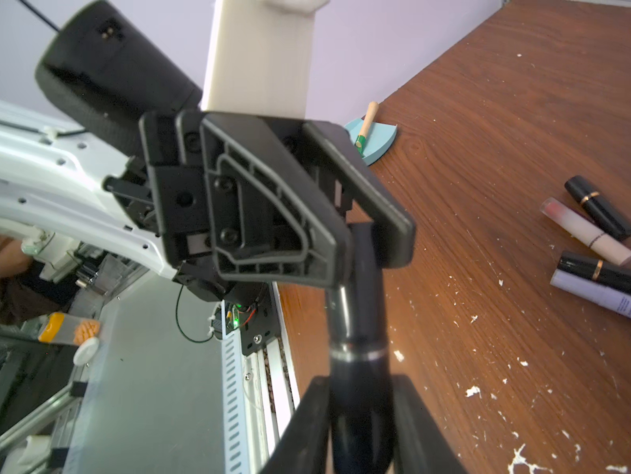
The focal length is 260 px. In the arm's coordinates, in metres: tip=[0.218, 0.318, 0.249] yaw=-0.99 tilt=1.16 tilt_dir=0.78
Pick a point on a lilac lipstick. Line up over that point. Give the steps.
Lilac lipstick: at (610, 299)
Where the gripper would land: (349, 389)
Offset right in the image ≈ 0.167 m
Offset up in the image ≈ 0.092 m
Image right, in the arm's axes = (cos(yaw), sin(yaw)) = (cos(-0.99), sin(-0.99)) = (0.549, -0.836)
Image up, in the arm's axes = (-sin(yaw), cos(yaw)) = (0.836, 0.549)
Move = offset right · image right + offset up · image up = 0.167 · (0.549, -0.836) + 0.092 · (0.836, 0.549) = (0.169, -0.089) m
Target = tip + move = (0.218, 0.318) + (0.169, -0.089) = (0.387, 0.229) m
Length of the move = √(0.169² + (-0.089)²) = 0.191 m
Lined up already (within 0.02 m)? 0.191 ≥ 0.02, so no
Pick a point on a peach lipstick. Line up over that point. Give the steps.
Peach lipstick: at (588, 232)
Where the gripper would land: (349, 389)
Offset right in the image ≈ 0.180 m
Offset up in the image ≈ 0.159 m
Image right, in the arm's axes = (cos(yaw), sin(yaw)) = (cos(-0.99), sin(-0.99)) = (0.549, -0.836)
Image up, in the arm's axes = (-sin(yaw), cos(yaw)) = (0.836, 0.549)
Move = offset right · image right + offset up · image up = 0.180 · (0.549, -0.836) + 0.159 · (0.836, 0.549) = (0.232, -0.063) m
Target = tip + move = (0.218, 0.318) + (0.232, -0.063) = (0.450, 0.255) m
Length of the move = √(0.232² + (-0.063)²) = 0.240 m
Lined up already (within 0.02 m)? 0.240 ≥ 0.02, so no
